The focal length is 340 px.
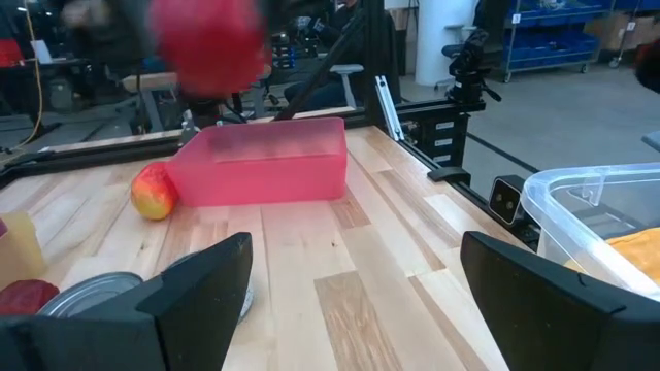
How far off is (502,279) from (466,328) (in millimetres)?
217

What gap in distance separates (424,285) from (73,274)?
37.9 cm

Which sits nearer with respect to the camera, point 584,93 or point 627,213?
point 627,213

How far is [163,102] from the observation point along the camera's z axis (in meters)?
2.004

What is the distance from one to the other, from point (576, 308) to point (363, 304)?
0.831ft

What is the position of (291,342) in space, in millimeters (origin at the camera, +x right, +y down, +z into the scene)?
(-33, 126, 271)

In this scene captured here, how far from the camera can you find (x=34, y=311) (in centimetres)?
28.5

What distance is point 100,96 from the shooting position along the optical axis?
4114 millimetres

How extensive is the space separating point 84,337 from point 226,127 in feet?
1.906

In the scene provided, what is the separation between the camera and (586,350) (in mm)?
62

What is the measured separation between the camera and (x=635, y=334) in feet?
0.175

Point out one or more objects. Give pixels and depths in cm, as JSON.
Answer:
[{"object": "apple", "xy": [152, 193], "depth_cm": 42.9}]

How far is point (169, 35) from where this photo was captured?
0.167 m

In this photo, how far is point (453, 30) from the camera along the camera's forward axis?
12.139 feet

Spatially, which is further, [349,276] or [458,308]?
[349,276]

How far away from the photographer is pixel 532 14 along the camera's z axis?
4185 mm

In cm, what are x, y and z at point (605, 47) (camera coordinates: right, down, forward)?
(386.8, -199.1, 466.3)

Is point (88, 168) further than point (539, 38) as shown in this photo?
No
